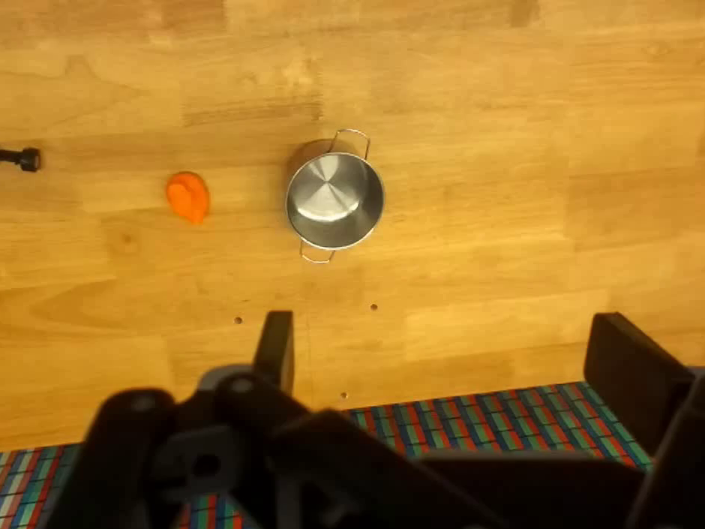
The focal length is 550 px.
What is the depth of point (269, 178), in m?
0.564
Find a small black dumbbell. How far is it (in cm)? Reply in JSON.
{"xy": [7, 156], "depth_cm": 51.0}
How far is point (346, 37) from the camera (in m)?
0.514
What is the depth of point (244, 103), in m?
0.528
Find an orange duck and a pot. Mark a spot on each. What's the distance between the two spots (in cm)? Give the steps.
Orange duck: at (188, 197), depth ~ 52.2 cm
Pot: at (335, 202), depth ~ 58.1 cm
Offset across the image ~ 13.9 cm
Depth offset = 58.1 - 52.2 = 5.9 cm
Distance = sqrt(offset across the image**2 + depth offset**2) = sqrt(13.9**2 + 5.9**2) = 15.1 cm
